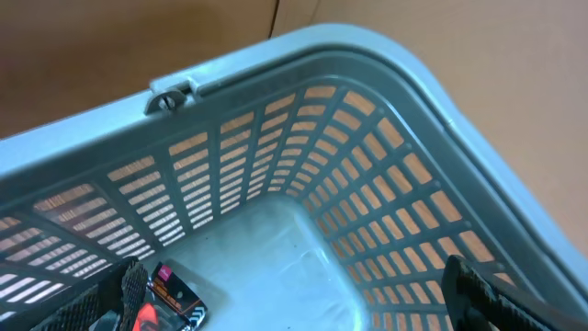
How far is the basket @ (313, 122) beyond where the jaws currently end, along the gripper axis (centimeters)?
19.0 cm
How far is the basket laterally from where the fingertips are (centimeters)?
1.8 cm right
